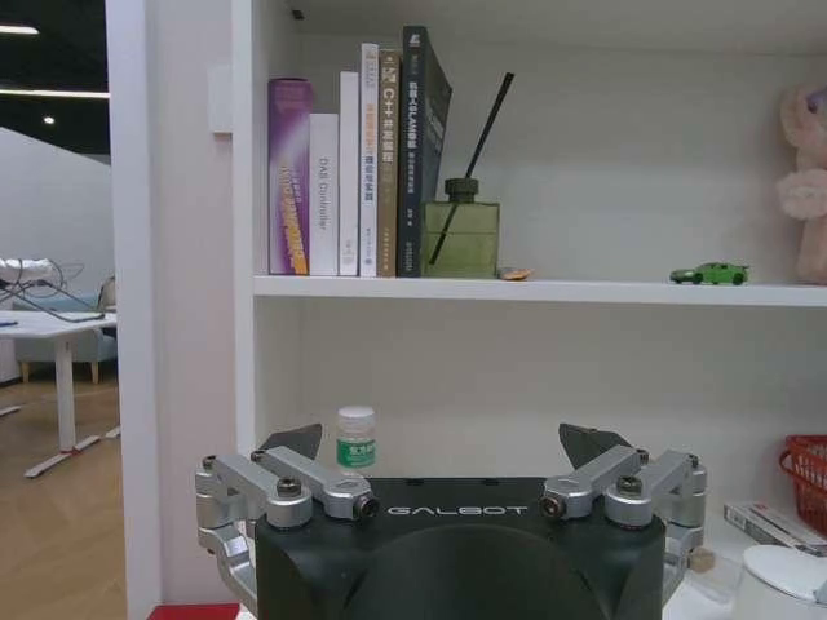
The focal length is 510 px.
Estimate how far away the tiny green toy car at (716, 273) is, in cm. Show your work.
Actual span ≈ 8.1 cm
Edges: (671, 273), (748, 274)
Span in the image = √((748 − 671)² + (274 − 273)²) = 77 px
Depth = focal length × actual span / span in the image = 510 × 8.1 / 77 = 53.6 cm
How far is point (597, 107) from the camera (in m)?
0.713
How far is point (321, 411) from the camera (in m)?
0.744
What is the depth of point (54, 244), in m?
4.283
